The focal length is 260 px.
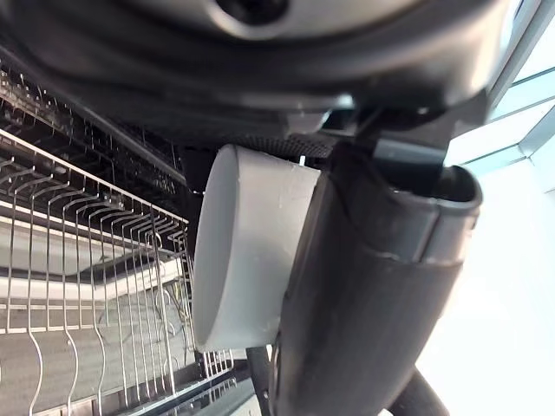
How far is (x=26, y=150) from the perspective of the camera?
12.22 inches

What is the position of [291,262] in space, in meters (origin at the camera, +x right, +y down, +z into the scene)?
(0.001, 0.015, 0.087)

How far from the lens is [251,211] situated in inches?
3.42

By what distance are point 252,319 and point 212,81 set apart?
0.240ft

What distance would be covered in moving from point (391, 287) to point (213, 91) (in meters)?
0.049

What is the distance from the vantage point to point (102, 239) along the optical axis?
0.472 m

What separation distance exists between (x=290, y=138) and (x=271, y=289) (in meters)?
0.051

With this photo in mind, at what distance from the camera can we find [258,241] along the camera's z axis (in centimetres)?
8.7

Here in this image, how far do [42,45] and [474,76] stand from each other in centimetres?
7.3

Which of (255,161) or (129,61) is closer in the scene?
(129,61)

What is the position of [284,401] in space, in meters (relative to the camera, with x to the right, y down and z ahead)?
(-0.001, 0.052, 0.074)

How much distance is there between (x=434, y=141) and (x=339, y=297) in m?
0.039

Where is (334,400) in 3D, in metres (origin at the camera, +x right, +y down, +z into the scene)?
(0.012, 0.046, 0.065)

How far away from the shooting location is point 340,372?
0.201 ft

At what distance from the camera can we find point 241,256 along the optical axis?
0.279 ft

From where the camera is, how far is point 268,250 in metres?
0.087

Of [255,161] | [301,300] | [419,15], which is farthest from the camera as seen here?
[255,161]

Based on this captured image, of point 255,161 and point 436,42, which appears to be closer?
point 436,42

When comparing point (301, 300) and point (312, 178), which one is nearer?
point (301, 300)

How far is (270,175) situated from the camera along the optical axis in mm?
93

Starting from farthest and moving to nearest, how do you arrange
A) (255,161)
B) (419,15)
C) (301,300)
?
(255,161)
(301,300)
(419,15)

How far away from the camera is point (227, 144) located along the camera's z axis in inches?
3.91
